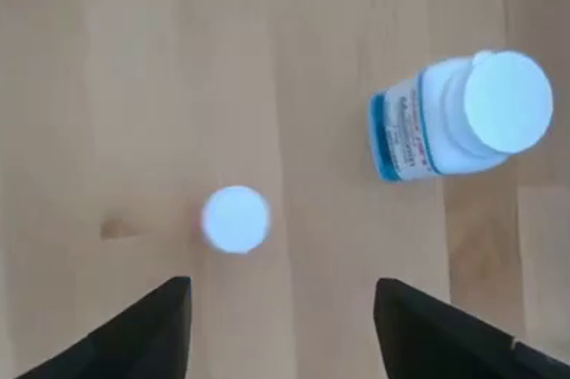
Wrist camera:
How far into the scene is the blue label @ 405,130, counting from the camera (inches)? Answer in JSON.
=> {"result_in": 8.5}
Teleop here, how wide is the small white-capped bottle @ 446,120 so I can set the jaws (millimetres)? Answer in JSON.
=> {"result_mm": 47}
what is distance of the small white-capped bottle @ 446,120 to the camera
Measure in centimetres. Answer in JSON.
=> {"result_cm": 18.7}
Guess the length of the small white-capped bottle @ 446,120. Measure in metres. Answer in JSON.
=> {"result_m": 0.085}
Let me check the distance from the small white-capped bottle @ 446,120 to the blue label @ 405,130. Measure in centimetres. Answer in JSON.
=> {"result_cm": 3.0}
